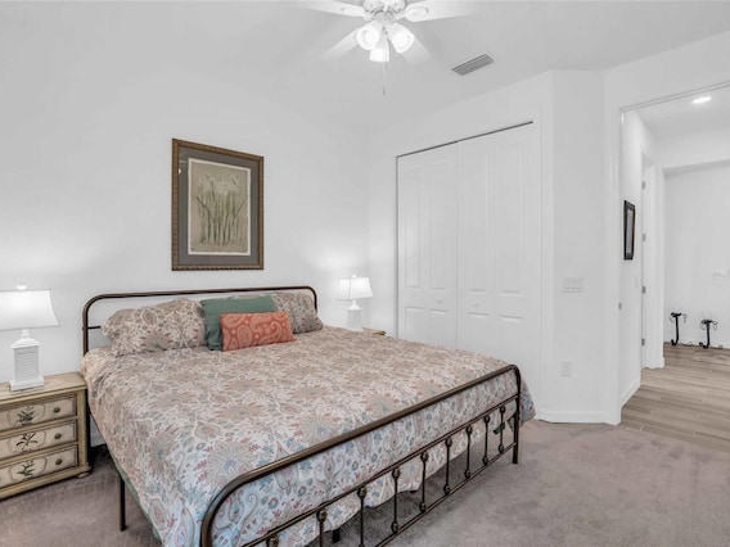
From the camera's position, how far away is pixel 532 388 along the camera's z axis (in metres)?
3.39

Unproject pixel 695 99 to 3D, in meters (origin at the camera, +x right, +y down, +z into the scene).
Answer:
(3.10, -1.63, 3.74)

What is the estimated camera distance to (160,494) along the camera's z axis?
51.1 inches

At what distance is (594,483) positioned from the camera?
7.61ft

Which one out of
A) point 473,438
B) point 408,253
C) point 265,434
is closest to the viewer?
point 265,434

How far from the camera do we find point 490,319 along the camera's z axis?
145 inches

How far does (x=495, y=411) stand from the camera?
2.35m

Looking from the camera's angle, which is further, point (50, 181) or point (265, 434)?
point (50, 181)

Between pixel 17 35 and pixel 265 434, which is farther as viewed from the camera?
pixel 17 35

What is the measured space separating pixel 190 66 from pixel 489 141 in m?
2.59

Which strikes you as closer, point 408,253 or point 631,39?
point 631,39

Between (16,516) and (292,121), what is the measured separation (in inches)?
140

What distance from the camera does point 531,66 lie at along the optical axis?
3143 mm

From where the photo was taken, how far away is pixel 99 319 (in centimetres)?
283

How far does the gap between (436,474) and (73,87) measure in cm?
348

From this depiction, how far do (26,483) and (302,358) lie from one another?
165 centimetres

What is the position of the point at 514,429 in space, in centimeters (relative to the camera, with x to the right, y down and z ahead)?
(93, 97, 247)

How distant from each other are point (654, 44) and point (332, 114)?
108 inches

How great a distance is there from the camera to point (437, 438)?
1.90m

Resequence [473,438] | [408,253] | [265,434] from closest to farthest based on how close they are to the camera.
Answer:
[265,434] → [473,438] → [408,253]

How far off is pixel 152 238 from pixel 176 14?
1.55 metres

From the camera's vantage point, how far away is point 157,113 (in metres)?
3.06

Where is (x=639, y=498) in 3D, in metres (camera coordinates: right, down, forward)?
(1.49, 1.23, 2.17)
